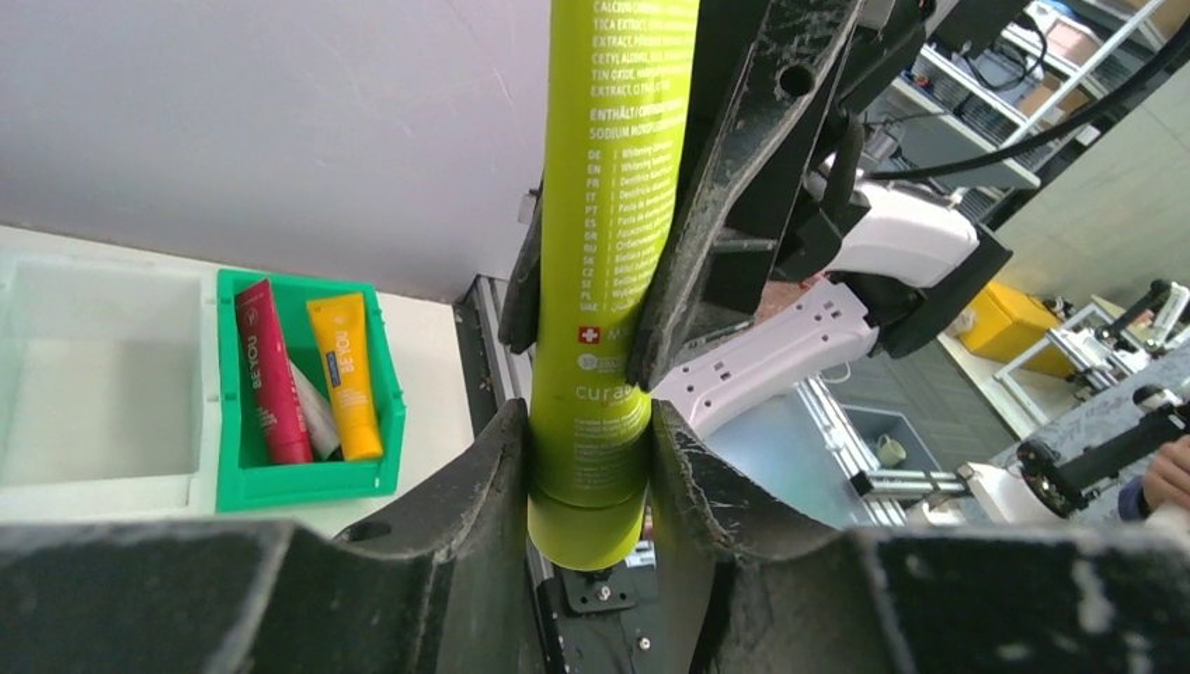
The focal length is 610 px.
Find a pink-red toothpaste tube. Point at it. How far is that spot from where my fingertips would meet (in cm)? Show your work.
Where the fingertips would meet: at (591, 411), depth: about 14.9 cm
Pink-red toothpaste tube: at (278, 407), depth: about 44.6 cm
Ahead = object depth - fingertip depth = 44.6 - 14.9 = 29.7 cm
Right of the fingertips: about -23.6 cm
Down from the fingertips: about 3.3 cm
Distance = sqrt(ahead^2 + right^2 + down^2) = sqrt(29.7^2 + (-23.6)^2 + 3.3^2) = 38.1 cm
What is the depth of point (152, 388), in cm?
45.5
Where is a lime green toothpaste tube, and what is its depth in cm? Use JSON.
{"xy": [622, 42], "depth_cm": 8.3}
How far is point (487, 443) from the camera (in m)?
0.111
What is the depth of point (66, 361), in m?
0.438
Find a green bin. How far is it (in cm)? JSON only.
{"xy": [258, 485], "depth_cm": 40.8}
